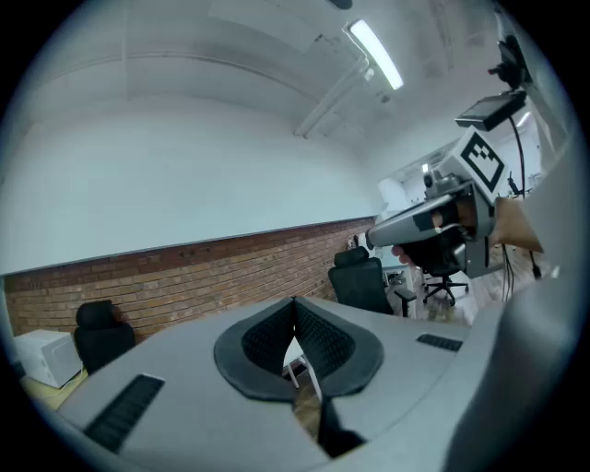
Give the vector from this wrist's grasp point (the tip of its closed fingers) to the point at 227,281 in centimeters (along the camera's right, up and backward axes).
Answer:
(-49.9, -31.1, -82.7)

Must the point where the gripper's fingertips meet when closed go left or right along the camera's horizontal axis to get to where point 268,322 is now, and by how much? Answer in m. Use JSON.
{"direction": "left", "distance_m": 0.024}

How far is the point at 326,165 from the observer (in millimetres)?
1973

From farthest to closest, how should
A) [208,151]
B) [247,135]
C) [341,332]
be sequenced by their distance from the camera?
[247,135]
[208,151]
[341,332]

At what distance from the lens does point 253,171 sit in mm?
1169

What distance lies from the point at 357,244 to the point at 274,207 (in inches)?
47.21

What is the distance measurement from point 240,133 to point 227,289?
4.810ft

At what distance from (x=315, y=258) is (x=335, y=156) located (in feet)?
6.23

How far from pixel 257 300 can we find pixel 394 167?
341.1 cm

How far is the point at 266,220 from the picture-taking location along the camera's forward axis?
1118mm

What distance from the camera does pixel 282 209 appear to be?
1.24m

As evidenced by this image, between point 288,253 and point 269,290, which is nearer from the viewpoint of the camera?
point 269,290

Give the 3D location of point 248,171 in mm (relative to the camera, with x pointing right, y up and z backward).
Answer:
(-401, 545, -1140)

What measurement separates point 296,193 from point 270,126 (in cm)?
98.5

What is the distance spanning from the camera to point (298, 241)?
142.1 cm

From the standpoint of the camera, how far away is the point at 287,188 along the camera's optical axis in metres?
1.35

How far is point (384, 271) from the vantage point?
4.035ft

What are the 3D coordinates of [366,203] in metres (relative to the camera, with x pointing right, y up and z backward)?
(1.394, 0.560, -2.455)

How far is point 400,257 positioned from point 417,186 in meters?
6.71

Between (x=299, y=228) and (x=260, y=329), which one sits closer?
(x=260, y=329)

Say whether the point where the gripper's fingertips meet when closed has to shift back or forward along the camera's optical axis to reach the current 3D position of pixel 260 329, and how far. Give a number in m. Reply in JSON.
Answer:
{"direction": "back", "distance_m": 0.035}

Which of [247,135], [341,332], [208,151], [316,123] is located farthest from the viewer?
[316,123]

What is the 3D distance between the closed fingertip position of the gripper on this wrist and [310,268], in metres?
1.35

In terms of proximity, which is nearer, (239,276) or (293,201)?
(239,276)

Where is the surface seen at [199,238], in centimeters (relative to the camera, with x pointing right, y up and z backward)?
(-60.3, -3.8, -79.1)

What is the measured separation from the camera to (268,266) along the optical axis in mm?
1160

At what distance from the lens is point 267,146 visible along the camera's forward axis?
1367mm
